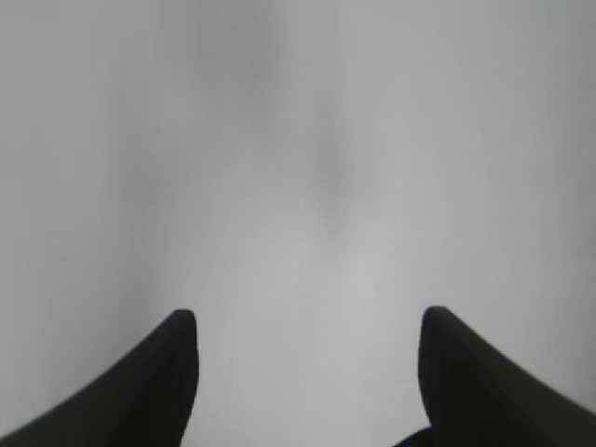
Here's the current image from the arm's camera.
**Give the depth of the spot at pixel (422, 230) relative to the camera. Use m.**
The depth is 0.335 meters.

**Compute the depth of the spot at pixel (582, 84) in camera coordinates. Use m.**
0.319 meters or so.

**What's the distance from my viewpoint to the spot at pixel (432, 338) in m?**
About 0.108 meters from the camera.

